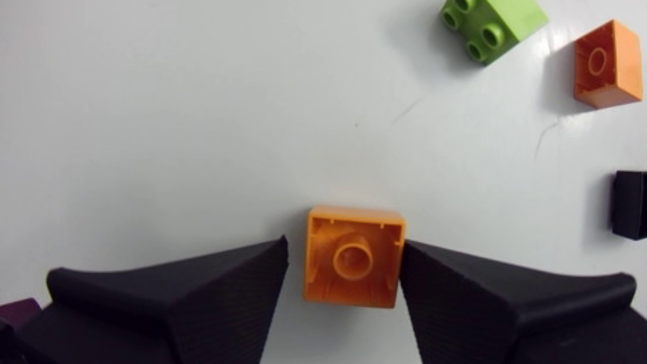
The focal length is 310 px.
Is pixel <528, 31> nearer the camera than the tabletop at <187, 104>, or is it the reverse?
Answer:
Pixel <528, 31>.
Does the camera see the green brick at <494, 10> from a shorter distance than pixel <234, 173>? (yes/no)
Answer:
Yes.
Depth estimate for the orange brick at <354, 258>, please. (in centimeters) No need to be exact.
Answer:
10 cm.
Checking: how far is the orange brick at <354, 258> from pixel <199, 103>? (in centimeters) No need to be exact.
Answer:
9 cm.
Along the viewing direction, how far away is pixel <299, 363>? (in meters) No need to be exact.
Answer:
0.13 m.
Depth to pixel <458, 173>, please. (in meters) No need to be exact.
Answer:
0.12 m.
